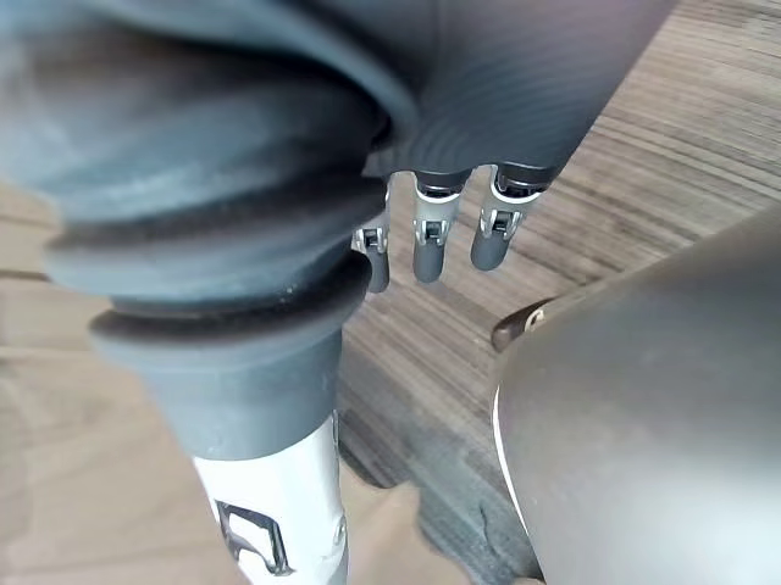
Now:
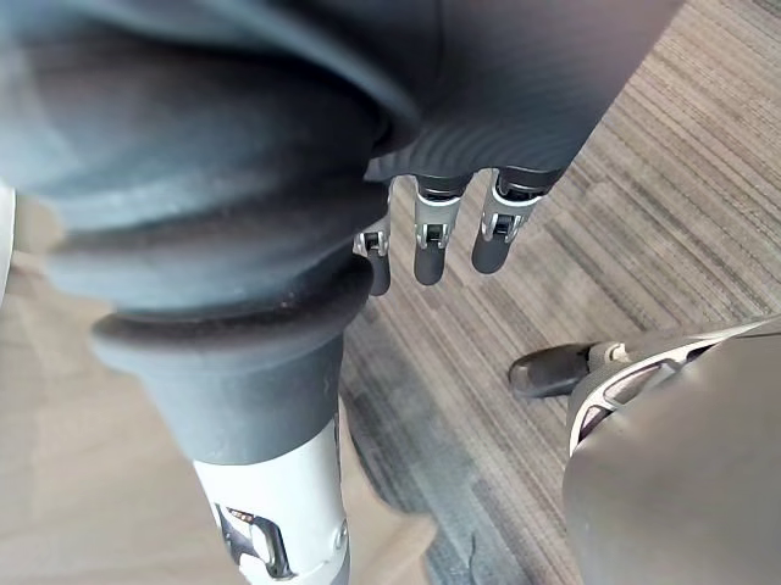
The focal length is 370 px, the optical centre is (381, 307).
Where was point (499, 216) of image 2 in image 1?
on the gripper
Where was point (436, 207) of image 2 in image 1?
on the gripper
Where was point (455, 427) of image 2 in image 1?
[434, 410]
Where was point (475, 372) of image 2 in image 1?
[434, 355]
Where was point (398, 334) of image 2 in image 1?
[363, 346]
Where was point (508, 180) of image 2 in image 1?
on the gripper
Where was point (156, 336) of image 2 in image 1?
on the gripper
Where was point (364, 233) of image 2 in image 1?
on the gripper
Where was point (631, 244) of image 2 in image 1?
hidden
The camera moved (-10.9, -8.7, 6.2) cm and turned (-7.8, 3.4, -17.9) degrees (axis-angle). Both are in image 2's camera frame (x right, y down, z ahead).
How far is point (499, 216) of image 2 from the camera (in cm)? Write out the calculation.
Match in image 1: it moves with the camera, so can't triangulate
Depth by eye ≈ 14.9 cm
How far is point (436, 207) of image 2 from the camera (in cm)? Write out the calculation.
Match in image 1: it moves with the camera, so can't triangulate
Depth by eye ≈ 15.6 cm
